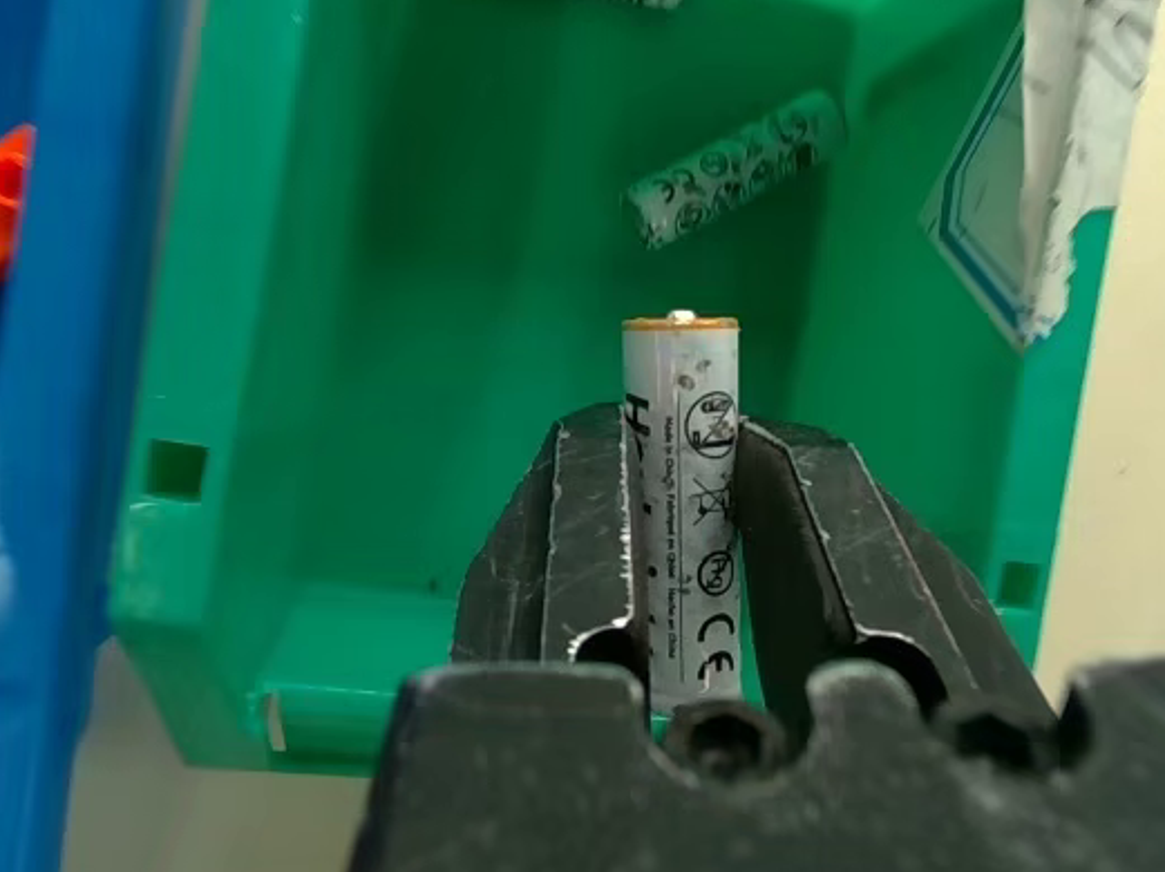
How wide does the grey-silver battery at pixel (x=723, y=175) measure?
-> 15 mm.
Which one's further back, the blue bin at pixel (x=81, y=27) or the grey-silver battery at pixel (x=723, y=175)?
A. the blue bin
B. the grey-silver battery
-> B.
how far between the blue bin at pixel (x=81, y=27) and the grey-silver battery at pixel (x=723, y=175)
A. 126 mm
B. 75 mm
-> A.
